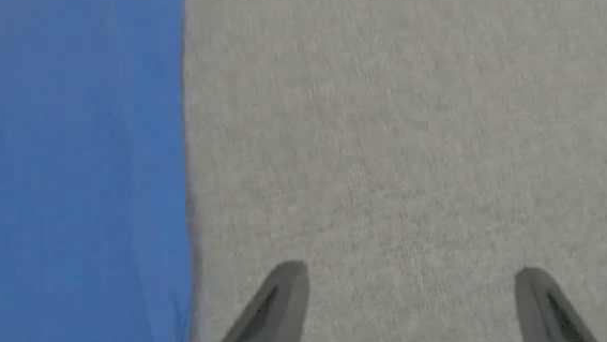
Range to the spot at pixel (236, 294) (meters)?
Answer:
0.189 meters
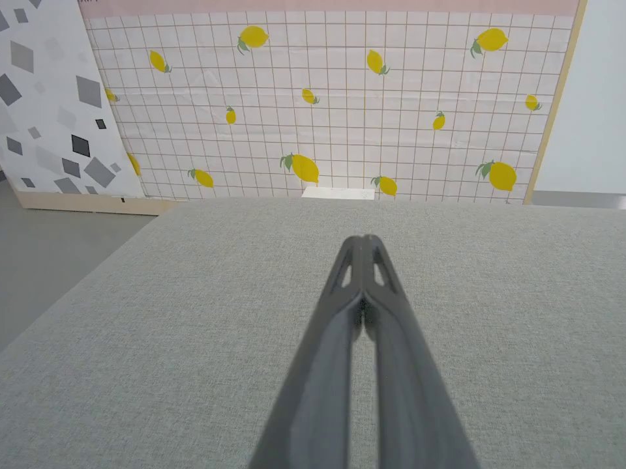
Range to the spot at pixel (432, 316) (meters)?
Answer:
0.258 meters
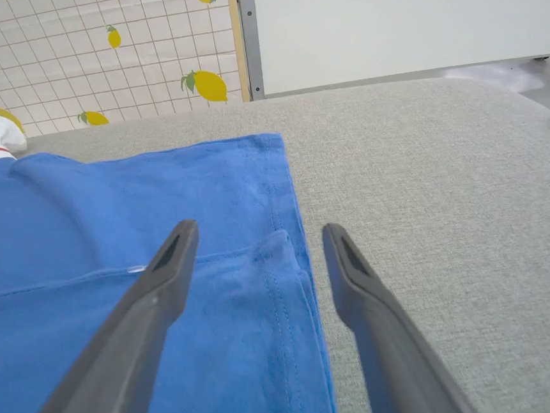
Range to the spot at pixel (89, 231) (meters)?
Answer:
0.215 meters
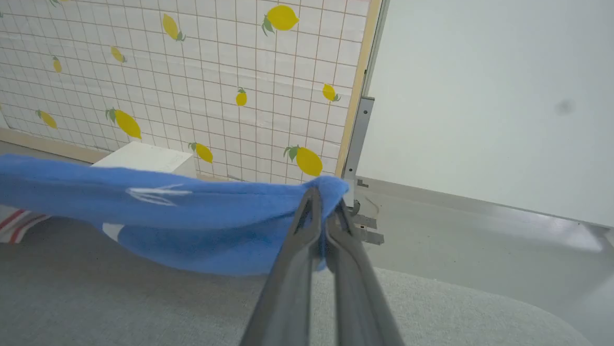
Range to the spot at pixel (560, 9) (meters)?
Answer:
0.579 meters
